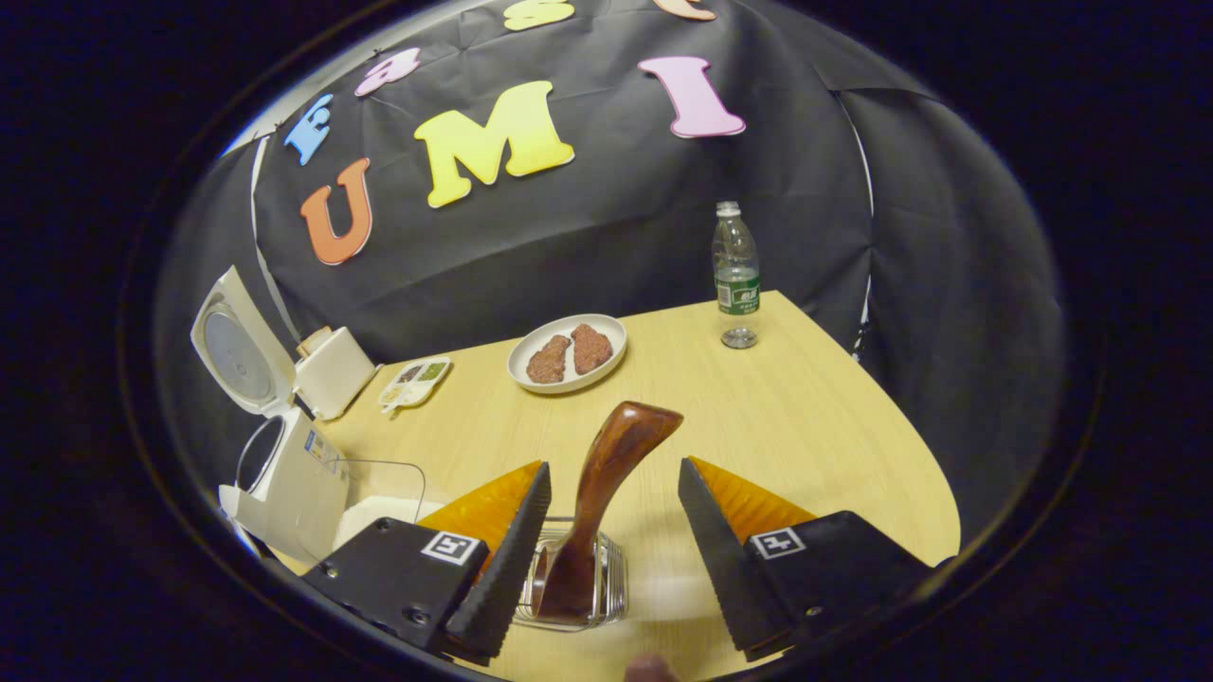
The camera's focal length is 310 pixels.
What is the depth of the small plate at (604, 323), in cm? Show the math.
Physical size: about 20.0 cm
Edges: (510, 373), (626, 334)
Size in the image = sqrt((626 - 510)^2 + (373 - 334)^2) = 122 px
Depth = focal length * physical size / size in the image = 310 * 20.0 / 122 = 50.8 cm
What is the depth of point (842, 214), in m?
0.522
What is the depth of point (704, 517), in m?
0.101
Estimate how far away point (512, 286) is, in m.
0.639
